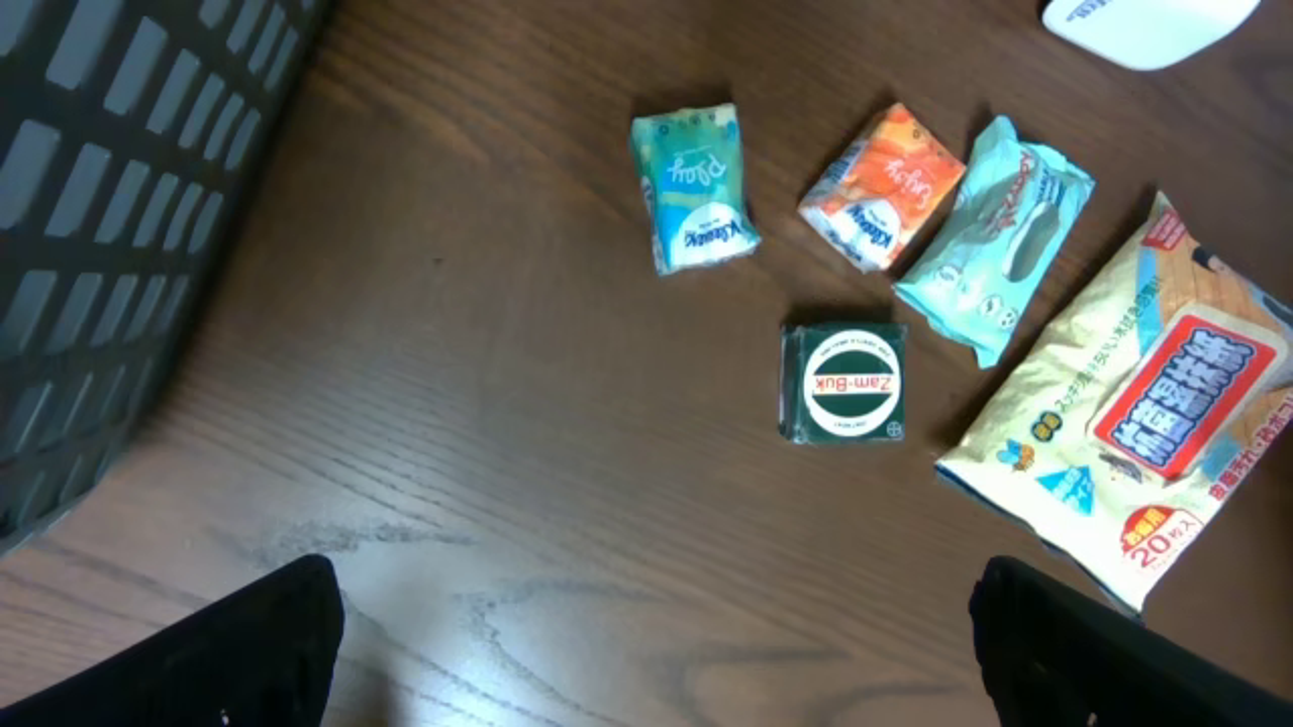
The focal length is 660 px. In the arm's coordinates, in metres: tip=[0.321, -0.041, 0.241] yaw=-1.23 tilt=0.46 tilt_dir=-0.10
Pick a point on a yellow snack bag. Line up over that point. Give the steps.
Yellow snack bag: at (1124, 431)
Where the gripper would land: (549, 409)
Offset right in the picture ≈ 0.297 m
Offset up in the picture ≈ -0.008 m
Picture right, in the arm's axes = (cos(yaw), sin(yaw)) = (cos(-1.23), sin(-1.23)) = (0.334, -0.942)
Picture up, in the arm's axes = (-sin(yaw), cos(yaw)) = (0.942, 0.334)
Move = offset right × picture right + offset up × picture up = 0.297 × (0.334, -0.942) + (-0.008) × (0.942, 0.334) = (0.092, -0.282) m
New position = tip + move = (0.321, -0.041) + (0.092, -0.282) = (0.413, -0.323) m
Length of the move = √(0.092² + (-0.282)²) = 0.297 m
Already lined up (within 0.02 m)? 0.297 ≥ 0.02, so no
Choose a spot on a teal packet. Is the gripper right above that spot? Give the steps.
Teal packet: at (972, 281)
Where the gripper would land: (549, 409)
Offset right in the picture ≈ 0.214 m
Offset up in the picture ≈ 0.069 m
Picture right, in the arm's axes = (cos(yaw), sin(yaw)) = (cos(-1.23), sin(-1.23)) = (0.334, -0.942)
Picture up, in the arm's axes = (-sin(yaw), cos(yaw)) = (0.942, 0.334)
Move = offset right × picture right + offset up × picture up = 0.214 × (0.334, -0.942) + 0.069 × (0.942, 0.334) = (0.136, -0.179) m
New position = tip + move = (0.321, -0.041) + (0.136, -0.179) = (0.457, -0.220) m
Length of the move = √(0.136² + (-0.179)²) = 0.225 m
Lined up (within 0.02 m)? 0.225 ≥ 0.02, so no
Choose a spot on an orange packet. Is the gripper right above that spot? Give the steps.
Orange packet: at (877, 192)
Where the gripper would land: (549, 409)
Offset right in the picture ≈ 0.160 m
Offset up in the picture ≈ 0.113 m
Picture right, in the arm's axes = (cos(yaw), sin(yaw)) = (cos(-1.23), sin(-1.23)) = (0.334, -0.942)
Picture up, in the arm's axes = (-sin(yaw), cos(yaw)) = (0.942, 0.334)
Move = offset right × picture right + offset up × picture up = 0.160 × (0.334, -0.942) + 0.113 × (0.942, 0.334) = (0.160, -0.113) m
New position = tip + move = (0.321, -0.041) + (0.160, -0.113) = (0.481, -0.154) m
Length of the move = √(0.160² + (-0.113)²) = 0.196 m
Lined up (within 0.02 m)? 0.196 ≥ 0.02, so no
